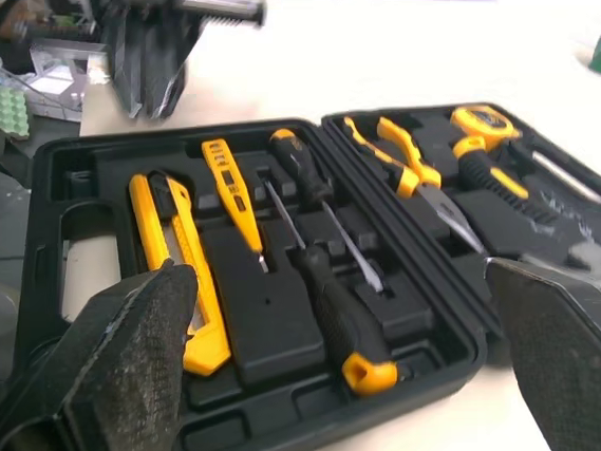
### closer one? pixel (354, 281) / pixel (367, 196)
Looks like pixel (354, 281).

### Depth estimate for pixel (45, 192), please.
It's about 23.0 centimetres away.

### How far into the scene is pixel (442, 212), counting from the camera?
Its depth is about 25.7 centimetres.

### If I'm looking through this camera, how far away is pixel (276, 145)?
30.5 centimetres or so.

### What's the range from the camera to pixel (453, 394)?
It's roughly 18.4 centimetres from the lens.

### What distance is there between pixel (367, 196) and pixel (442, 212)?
Roughly 4.8 centimetres in a straight line.

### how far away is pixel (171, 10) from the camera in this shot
Depth: 21.1 centimetres.

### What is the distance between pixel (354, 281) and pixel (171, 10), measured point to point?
About 16.6 centimetres apart.

